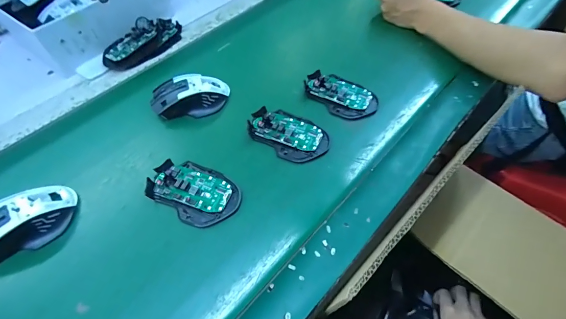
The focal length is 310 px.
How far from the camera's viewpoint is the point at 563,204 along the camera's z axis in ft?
2.252

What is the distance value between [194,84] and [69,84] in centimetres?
23.0

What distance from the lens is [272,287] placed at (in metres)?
0.324

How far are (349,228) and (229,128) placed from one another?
0.730 ft

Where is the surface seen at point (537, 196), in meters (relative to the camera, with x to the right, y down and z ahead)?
(0.574, 0.084, 0.707)

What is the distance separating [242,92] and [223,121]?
0.062 metres

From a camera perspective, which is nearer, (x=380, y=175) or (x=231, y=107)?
(x=380, y=175)

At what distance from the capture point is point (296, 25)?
613 millimetres

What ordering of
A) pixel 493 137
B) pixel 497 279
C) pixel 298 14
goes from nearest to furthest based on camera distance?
pixel 497 279 < pixel 298 14 < pixel 493 137

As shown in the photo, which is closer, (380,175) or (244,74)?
(380,175)

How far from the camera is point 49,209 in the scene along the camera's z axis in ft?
1.185

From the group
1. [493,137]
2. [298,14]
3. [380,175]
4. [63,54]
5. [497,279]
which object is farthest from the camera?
[493,137]

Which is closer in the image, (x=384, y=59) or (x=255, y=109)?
(x=255, y=109)

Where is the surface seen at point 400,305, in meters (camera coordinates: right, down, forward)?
(0.206, 0.256, 0.549)

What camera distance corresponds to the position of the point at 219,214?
372mm

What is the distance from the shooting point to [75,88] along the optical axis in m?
0.517

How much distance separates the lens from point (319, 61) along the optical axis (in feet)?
1.850

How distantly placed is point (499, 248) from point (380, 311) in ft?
0.707

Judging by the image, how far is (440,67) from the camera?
1.720 ft

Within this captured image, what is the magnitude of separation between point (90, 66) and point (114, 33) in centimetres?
7.3

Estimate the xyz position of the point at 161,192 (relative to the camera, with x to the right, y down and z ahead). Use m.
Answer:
(-0.146, 0.040, 0.377)

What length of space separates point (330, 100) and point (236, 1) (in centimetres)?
34.7

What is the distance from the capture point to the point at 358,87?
488mm
